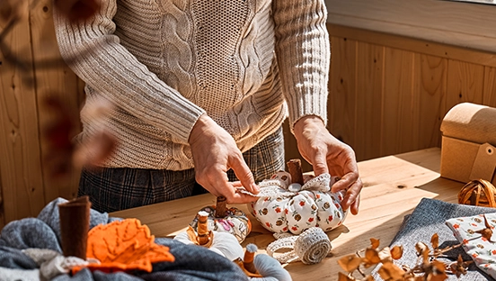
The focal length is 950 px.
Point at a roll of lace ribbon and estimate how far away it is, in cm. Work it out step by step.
Position in the image: (301, 247)
Opposite edges: (267, 249), (330, 244)
Span in the image = √((330 - 267)² + (249 - 244)²) = 63 px
Physical span ≈ 9.6 cm
Distance = focal length · physical span / span in the image = 950 · 9.6 / 63 = 144.8 cm
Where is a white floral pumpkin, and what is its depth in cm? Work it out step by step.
Position in the image: (298, 203)
Opposite edges: (248, 204), (340, 203)
Span in the image = √((340 - 248)² + (204 - 203)²) = 92 px
Physical span ≈ 14.9 cm
Distance = focal length · physical span / span in the image = 950 · 14.9 / 92 = 153.9 cm
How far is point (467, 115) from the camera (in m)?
1.889
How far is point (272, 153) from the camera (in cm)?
186.8
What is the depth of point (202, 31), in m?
1.675
